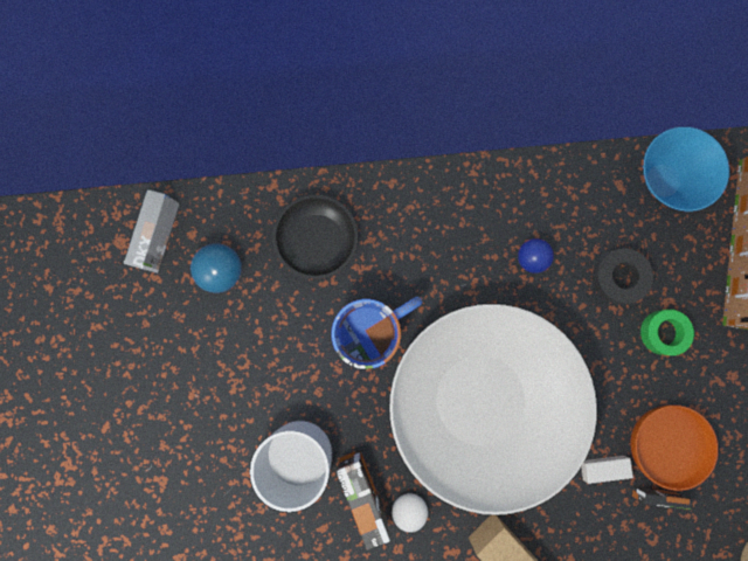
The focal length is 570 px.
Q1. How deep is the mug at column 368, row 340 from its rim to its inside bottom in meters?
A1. 0.085

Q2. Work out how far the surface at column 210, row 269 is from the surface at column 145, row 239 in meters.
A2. 0.085

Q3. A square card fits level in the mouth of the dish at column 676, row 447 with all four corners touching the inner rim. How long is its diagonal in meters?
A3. 0.091

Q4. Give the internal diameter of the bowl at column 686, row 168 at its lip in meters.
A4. 0.095

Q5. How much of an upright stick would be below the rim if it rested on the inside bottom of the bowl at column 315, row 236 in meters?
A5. 0.022

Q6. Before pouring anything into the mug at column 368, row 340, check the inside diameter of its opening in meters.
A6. 0.066

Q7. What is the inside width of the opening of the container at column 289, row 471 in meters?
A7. 0.075

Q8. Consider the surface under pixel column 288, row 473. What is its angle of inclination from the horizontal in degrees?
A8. 1

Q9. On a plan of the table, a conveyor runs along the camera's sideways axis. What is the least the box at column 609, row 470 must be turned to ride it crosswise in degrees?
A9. 79

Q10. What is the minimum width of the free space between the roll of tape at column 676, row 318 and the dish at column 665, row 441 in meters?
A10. 0.057

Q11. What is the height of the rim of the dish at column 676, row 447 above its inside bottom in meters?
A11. 0.016

